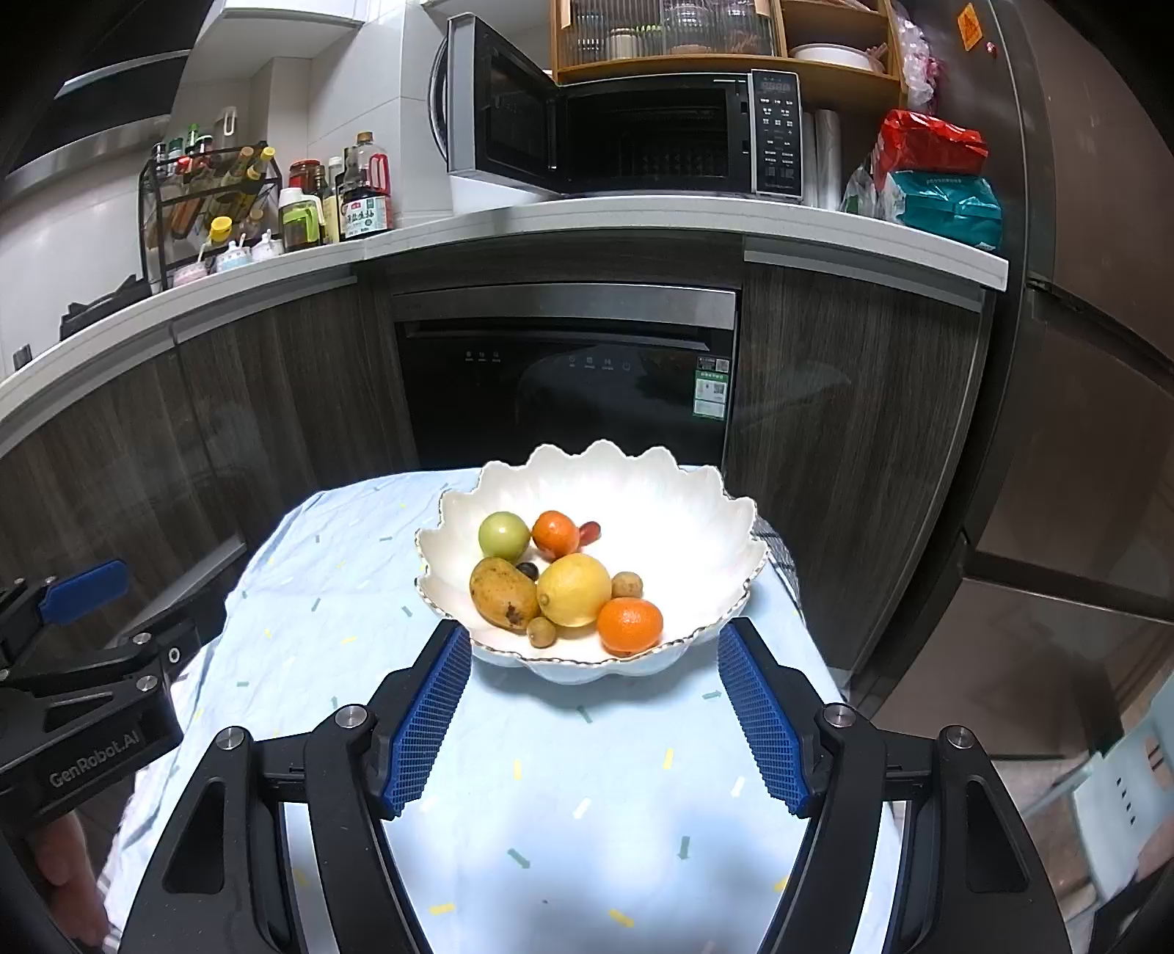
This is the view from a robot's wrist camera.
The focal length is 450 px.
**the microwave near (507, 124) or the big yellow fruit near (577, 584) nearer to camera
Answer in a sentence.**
Between the microwave near (507, 124) and the big yellow fruit near (577, 584), the lens is nearest to the big yellow fruit.

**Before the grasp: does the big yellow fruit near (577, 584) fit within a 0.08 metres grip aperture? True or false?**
True

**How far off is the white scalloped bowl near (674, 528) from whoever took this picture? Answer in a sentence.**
In this image, the depth of the white scalloped bowl near (674, 528) is roughly 43.0 centimetres.

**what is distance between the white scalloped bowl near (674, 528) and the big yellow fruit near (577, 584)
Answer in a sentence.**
A string stretched from the white scalloped bowl near (674, 528) to the big yellow fruit near (577, 584) would measure 14.7 centimetres.

